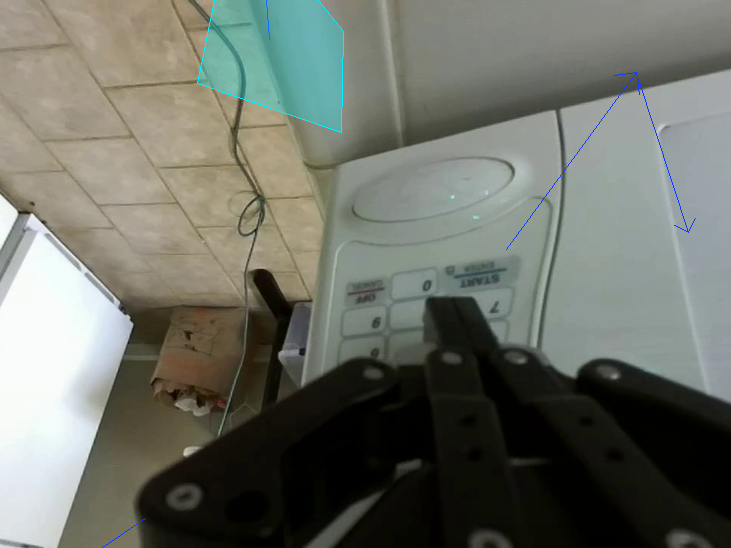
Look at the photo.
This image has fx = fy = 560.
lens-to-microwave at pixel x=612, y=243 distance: 0.181 metres
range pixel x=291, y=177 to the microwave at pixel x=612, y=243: 1.626 metres
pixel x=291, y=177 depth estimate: 1.749 metres
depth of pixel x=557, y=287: 0.179 metres
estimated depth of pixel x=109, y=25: 1.334 metres
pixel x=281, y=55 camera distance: 0.221 metres
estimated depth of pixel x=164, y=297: 2.560 metres
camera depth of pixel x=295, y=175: 1.741 metres
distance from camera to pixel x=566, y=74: 0.223 metres
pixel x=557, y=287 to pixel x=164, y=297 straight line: 2.581 metres
